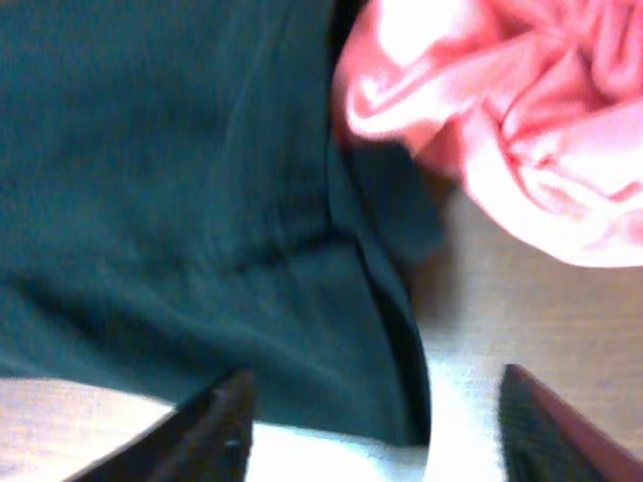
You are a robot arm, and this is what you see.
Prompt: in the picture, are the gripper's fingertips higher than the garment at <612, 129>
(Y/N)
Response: N

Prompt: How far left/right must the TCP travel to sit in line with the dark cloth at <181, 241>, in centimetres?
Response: left 8.2 centimetres

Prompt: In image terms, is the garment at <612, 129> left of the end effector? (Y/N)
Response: N

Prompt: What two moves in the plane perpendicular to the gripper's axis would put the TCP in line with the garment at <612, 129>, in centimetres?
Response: right 6.7 centimetres; up 4.8 centimetres

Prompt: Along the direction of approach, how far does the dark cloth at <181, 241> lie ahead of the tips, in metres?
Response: 0.091 metres

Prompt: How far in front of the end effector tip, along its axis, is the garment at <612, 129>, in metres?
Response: 0.054 metres

